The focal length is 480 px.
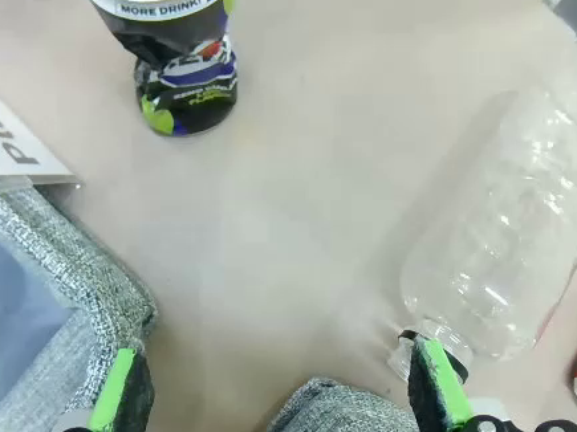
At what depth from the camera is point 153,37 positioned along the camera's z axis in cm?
14.9

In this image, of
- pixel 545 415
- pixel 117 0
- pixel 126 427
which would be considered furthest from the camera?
pixel 545 415

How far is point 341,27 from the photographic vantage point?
0.285 m

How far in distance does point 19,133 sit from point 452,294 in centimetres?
23.3

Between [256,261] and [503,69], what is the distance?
21.8cm

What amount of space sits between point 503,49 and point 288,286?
0.228 metres

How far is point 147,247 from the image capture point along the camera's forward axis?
0.243 meters

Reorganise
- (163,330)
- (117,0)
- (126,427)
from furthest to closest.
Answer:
(163,330), (117,0), (126,427)

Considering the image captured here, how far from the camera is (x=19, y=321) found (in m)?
0.213

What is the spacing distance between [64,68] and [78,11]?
4.0 centimetres

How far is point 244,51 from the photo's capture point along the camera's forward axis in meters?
0.270

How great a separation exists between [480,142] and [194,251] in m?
0.191

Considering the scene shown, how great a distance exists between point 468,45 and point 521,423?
256 millimetres

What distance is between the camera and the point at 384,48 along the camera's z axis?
0.289m

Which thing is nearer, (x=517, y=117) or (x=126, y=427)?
(x=126, y=427)

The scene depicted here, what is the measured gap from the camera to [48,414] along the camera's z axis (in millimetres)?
192

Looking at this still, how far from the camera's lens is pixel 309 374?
249 mm

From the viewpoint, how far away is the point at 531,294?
0.218 metres

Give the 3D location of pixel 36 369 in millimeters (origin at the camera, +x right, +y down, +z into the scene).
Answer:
(-123, 75, 206)

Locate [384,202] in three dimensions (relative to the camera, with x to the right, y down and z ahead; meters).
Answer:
(0.055, -0.008, 0.273)

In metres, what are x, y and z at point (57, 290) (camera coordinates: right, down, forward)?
(-0.075, 0.024, 0.143)

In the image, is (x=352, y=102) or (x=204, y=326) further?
(x=352, y=102)

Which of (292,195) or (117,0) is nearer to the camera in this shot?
(117,0)
